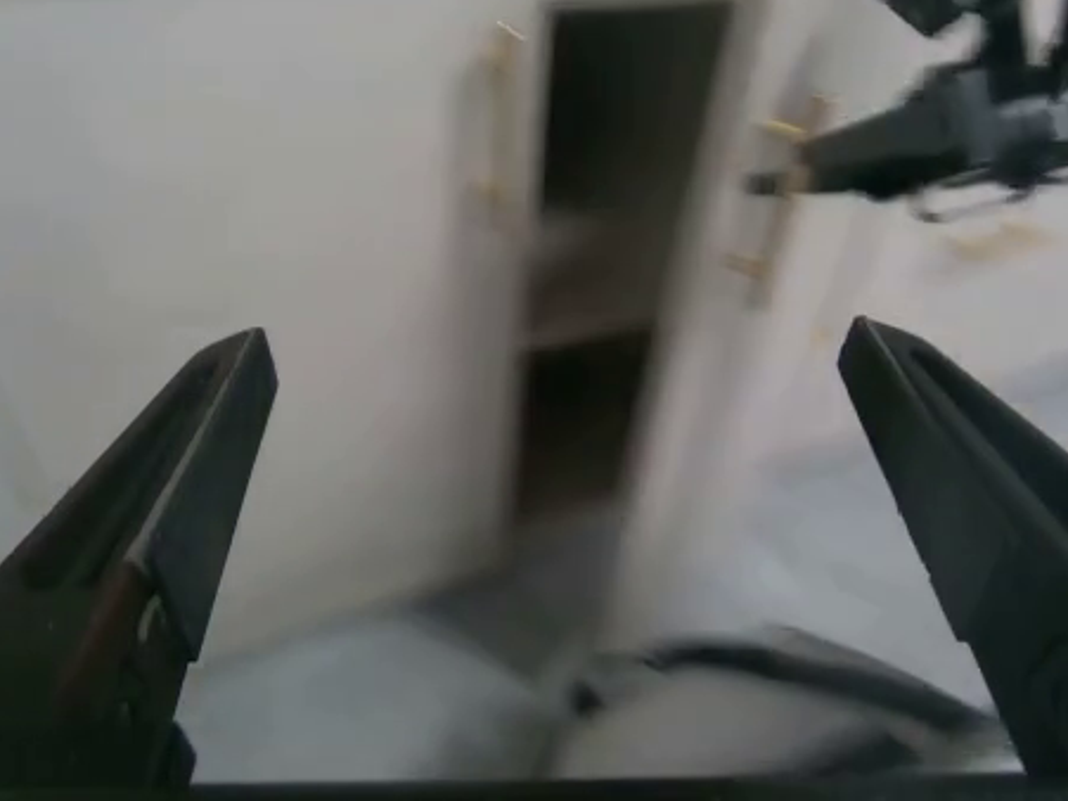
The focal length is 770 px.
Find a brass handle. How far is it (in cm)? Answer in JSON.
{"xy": [510, 39], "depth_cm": 49.5}
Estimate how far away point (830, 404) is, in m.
1.014
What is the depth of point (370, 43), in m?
0.464
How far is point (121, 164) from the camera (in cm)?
44.3
